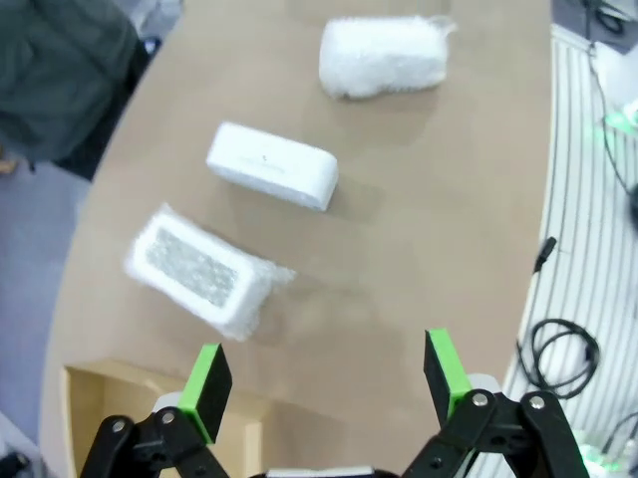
Input: How wide does the hand have to open to take the bubble-wrapped clock at column 203, row 271 in mm?
Output: 81 mm
Input: At what distance from the camera does the bubble-wrapped clock at column 203, row 271 appear in mm?
Output: 358 mm
Input: Depth to the bare white clock at column 273, row 165, please. In mm, please.
Output: 353 mm
